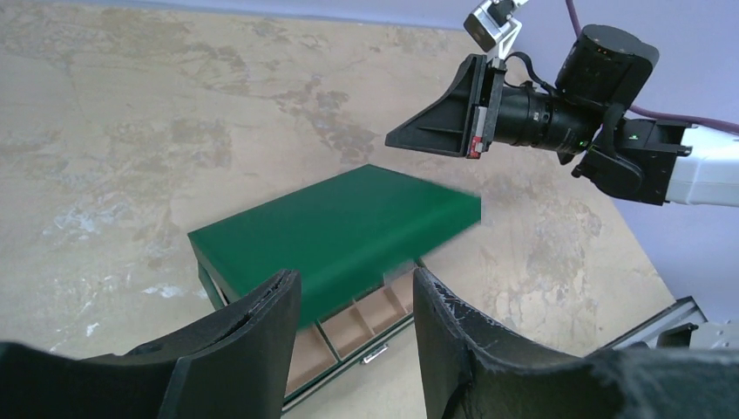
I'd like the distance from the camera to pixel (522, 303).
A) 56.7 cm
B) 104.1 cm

A) 56.7 cm

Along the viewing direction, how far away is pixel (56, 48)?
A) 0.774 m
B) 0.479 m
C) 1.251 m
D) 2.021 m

B) 0.479 m

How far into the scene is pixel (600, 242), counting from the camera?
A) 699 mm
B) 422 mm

A) 699 mm

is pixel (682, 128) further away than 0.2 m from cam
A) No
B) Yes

B) Yes

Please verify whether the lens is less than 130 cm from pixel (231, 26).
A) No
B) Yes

B) Yes

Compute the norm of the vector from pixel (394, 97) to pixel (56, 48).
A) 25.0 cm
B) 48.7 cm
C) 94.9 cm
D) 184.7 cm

B) 48.7 cm

